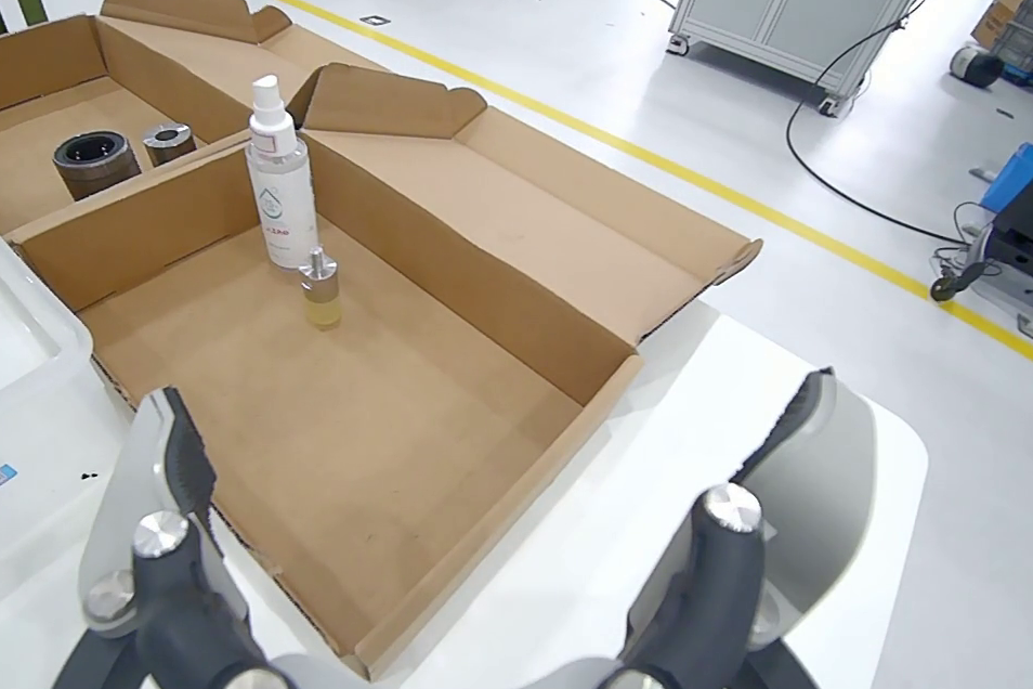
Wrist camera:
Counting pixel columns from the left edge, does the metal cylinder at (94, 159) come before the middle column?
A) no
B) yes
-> B
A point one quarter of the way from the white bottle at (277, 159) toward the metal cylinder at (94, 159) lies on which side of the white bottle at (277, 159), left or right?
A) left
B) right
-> A
